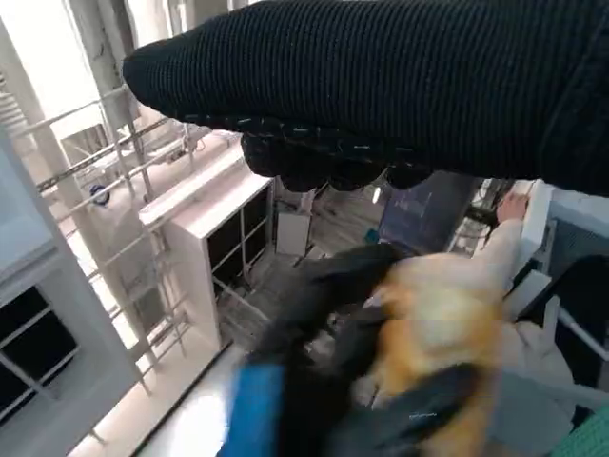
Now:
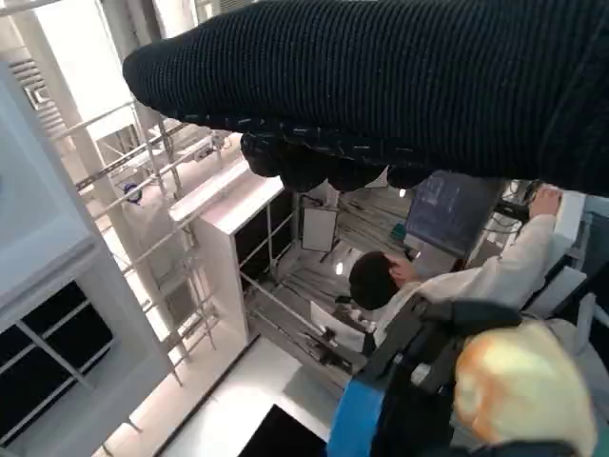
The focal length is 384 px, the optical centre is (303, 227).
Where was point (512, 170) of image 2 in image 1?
on the gripper
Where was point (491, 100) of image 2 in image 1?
on the gripper
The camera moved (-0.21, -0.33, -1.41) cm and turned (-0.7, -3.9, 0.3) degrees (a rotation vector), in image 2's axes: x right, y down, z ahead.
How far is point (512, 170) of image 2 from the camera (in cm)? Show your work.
Same point in image 1: it moves with the camera, so can't triangulate
Depth ≈ 6.7 cm
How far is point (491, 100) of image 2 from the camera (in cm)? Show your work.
Same point in image 1: it moves with the camera, so can't triangulate
Depth ≈ 6.3 cm
